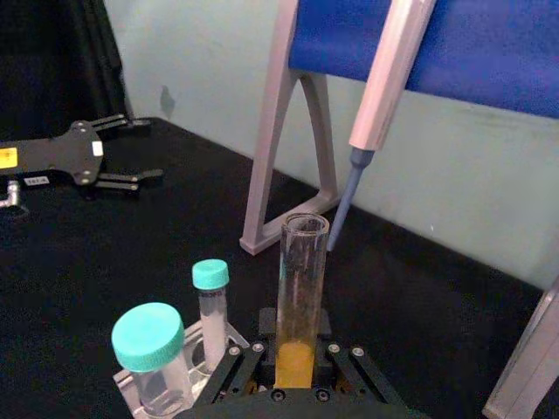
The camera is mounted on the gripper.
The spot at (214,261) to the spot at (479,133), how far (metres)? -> roughly 0.30 m
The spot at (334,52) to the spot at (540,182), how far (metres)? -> roughly 0.23 m
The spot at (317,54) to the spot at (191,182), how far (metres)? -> roughly 0.32 m
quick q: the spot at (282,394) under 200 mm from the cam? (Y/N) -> Y
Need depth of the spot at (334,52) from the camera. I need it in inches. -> roughly 11 in
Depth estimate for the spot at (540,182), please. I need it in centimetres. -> roughly 32 cm
